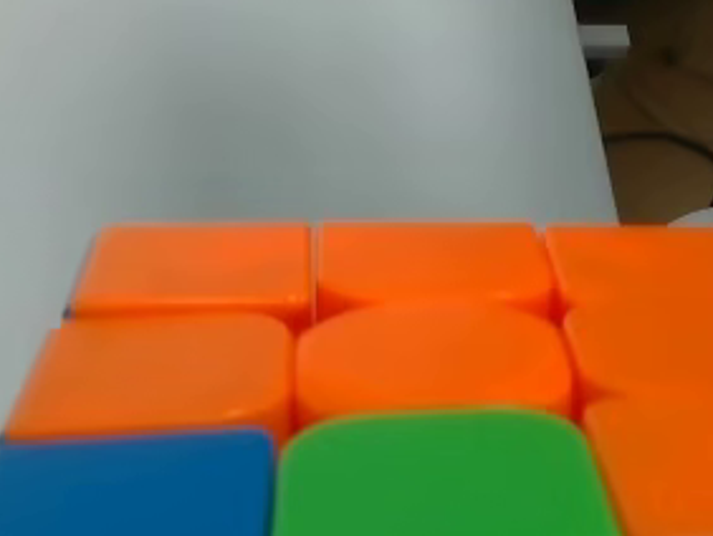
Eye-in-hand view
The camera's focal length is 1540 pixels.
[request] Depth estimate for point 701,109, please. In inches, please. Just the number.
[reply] 57.3
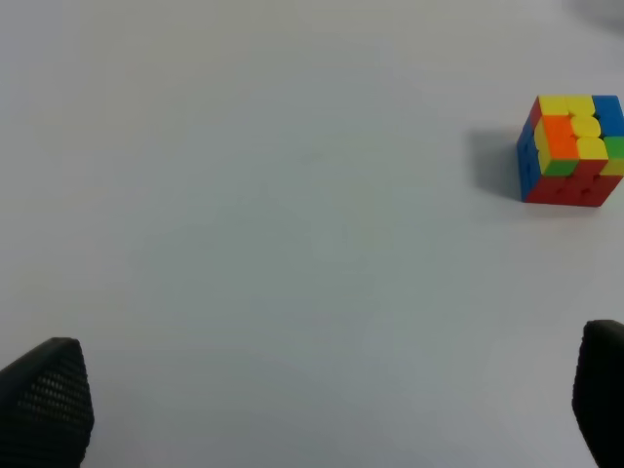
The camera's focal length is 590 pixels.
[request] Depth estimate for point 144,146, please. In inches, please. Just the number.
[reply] 18.0
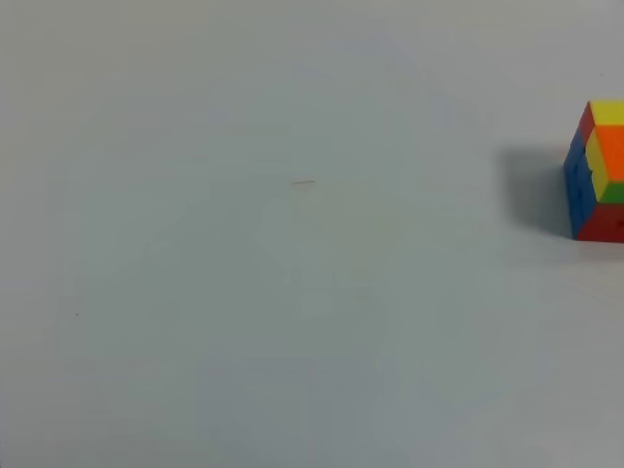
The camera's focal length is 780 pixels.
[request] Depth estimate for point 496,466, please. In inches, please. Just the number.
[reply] 14.4
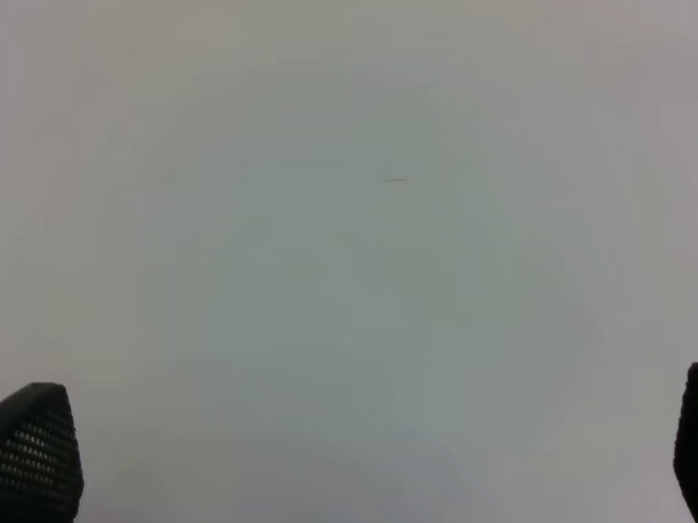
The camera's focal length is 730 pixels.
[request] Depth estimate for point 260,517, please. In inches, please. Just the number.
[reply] 13.7
